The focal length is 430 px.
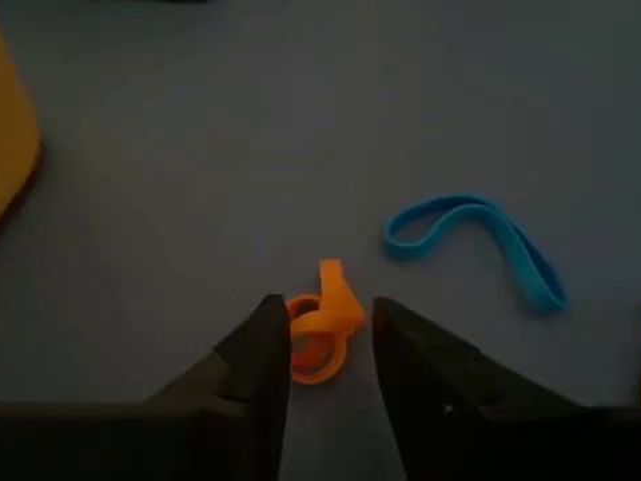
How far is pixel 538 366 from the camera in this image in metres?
0.13

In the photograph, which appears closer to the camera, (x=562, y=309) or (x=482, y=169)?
(x=562, y=309)

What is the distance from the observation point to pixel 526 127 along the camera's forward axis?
0.583 ft

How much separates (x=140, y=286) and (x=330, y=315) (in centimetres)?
6.4

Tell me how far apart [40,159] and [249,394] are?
152mm

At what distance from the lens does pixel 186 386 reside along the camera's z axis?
62 mm

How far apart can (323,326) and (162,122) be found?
4.53 inches

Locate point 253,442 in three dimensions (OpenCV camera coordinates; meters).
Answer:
(-0.009, 0.028, 0.059)

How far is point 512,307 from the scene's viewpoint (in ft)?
0.45

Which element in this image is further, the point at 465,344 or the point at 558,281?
the point at 558,281

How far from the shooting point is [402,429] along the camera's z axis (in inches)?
3.41

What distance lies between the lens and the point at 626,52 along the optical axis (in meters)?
0.20

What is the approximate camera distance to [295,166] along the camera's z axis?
16.4cm

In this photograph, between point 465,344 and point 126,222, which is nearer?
point 465,344

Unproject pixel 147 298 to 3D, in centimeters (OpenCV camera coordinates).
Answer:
(-5.5, 1.8, 13.3)

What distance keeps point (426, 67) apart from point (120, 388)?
0.18 meters

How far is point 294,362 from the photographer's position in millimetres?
118
